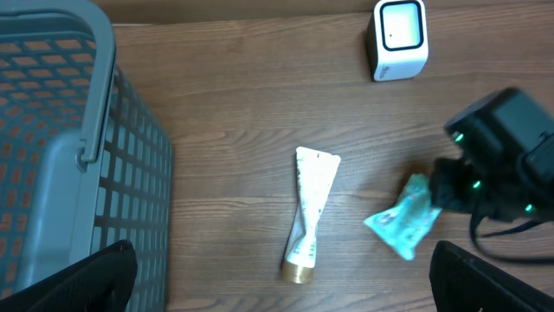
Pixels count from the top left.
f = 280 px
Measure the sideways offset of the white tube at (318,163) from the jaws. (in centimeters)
right 6.6 centimeters
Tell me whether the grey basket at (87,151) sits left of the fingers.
yes
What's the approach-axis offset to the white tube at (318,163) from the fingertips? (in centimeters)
roughly 34.8 centimeters
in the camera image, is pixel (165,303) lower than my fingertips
yes
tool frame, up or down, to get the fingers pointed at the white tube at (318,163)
down
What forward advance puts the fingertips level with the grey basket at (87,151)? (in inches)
roughly 5.3 inches
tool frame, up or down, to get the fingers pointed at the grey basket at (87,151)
down
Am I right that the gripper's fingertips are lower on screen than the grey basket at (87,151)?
yes
